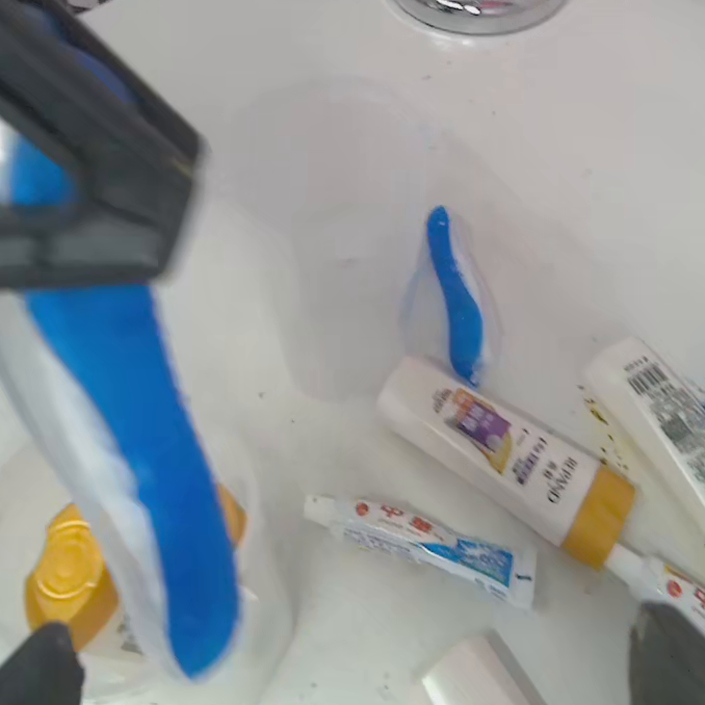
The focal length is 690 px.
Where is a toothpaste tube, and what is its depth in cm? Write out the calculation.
Pixel: (372, 524)
Opposite edges: (304, 508), (534, 581)
Span in pixels = sqrt((534 - 304)^2 + (581 - 508)^2) = 241 px
Real span ≈ 10.3 cm
Distance = focal length * real span / span in pixels = 690 * 10.3 / 241 = 29.5 cm
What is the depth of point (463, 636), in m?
0.29
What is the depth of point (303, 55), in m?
0.52
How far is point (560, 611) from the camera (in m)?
0.30
